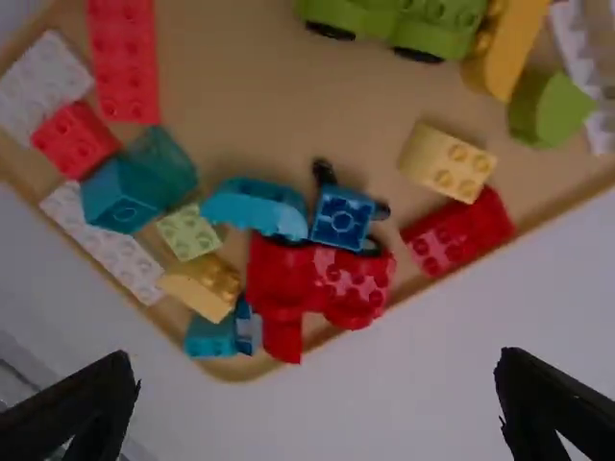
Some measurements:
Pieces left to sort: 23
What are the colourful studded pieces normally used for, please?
Building things in play
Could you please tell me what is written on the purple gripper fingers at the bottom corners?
The gripper fingers at the bottom corners are black, not purple, and no writing is visible on them.
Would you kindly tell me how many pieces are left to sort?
There are 23 pieces left to sort.
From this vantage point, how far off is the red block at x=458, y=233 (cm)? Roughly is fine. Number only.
24
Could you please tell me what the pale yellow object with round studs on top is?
A toy building block
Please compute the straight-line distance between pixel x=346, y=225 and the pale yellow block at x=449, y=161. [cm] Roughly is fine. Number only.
7
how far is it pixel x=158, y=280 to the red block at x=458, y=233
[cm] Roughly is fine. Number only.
19
